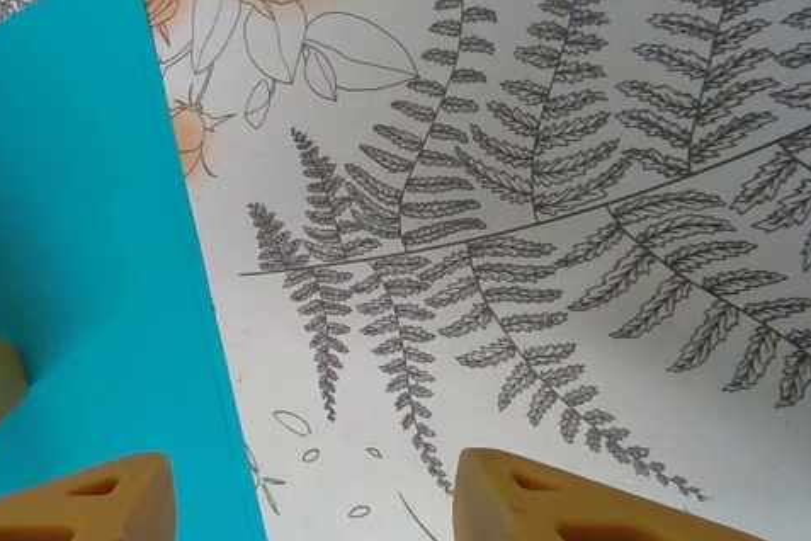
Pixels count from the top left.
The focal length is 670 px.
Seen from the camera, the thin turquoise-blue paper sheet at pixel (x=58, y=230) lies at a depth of 18.0 centimeters.
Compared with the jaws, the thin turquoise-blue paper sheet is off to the left.
